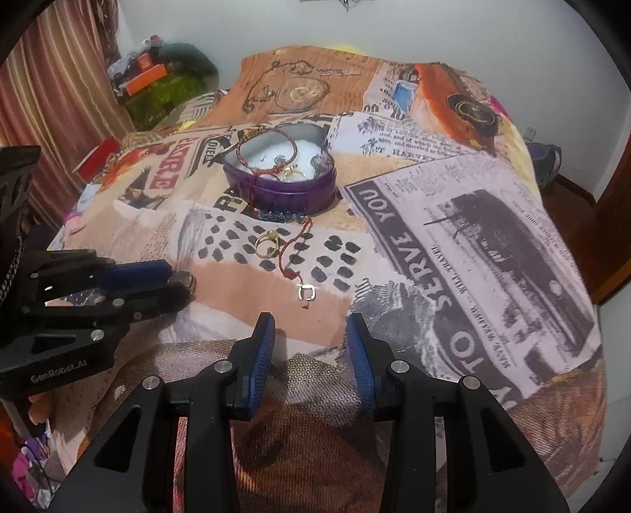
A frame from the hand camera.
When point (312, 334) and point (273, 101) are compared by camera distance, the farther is point (273, 101).
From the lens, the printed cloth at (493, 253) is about 14.2 cm away.
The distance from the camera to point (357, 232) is 17.1 cm.
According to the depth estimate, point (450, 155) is 22.0 cm from the camera.
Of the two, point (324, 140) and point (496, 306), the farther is point (324, 140).
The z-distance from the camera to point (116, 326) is 9.0 cm.
